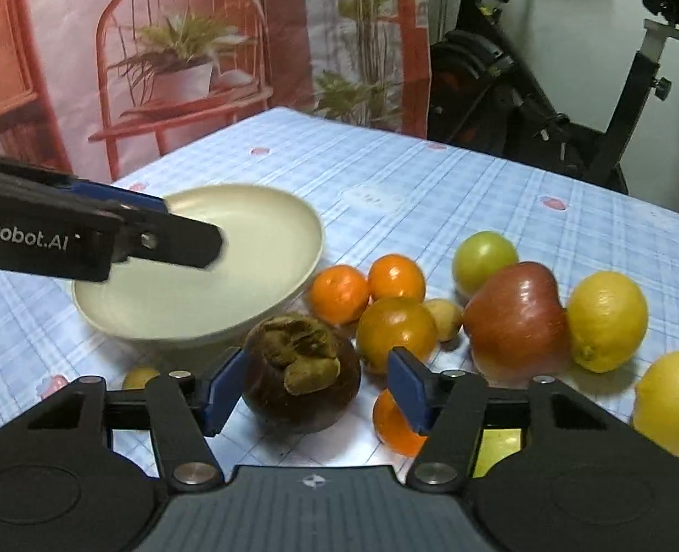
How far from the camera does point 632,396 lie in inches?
7.82

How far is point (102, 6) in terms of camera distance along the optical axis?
629 mm

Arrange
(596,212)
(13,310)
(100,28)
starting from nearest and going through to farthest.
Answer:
1. (13,310)
2. (596,212)
3. (100,28)

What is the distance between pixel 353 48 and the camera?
0.989m

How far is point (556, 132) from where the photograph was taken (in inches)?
30.34

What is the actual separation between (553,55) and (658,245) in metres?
1.121

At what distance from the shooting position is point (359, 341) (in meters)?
0.223

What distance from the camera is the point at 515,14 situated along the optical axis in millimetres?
1134

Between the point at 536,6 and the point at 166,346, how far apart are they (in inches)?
58.07

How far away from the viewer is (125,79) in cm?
75.7

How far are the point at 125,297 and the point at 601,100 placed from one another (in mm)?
1353

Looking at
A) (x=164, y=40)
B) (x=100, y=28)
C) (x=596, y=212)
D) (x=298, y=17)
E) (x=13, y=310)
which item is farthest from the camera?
(x=298, y=17)

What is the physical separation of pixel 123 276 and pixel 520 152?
1.161m

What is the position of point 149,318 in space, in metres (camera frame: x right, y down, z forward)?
(-0.132, 0.031, 0.264)

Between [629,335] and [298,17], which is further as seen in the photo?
[298,17]

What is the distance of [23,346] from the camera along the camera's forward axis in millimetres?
246

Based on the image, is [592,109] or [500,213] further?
[592,109]

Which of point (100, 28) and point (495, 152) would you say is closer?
point (100, 28)

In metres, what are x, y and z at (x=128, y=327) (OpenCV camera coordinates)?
(-0.145, 0.037, 0.255)

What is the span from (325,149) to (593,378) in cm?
40.2

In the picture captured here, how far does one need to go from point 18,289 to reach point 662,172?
1.452 meters

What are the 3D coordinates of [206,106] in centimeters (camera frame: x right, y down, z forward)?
(-31.9, -41.0, 89.9)

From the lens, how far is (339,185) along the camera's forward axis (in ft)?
1.368
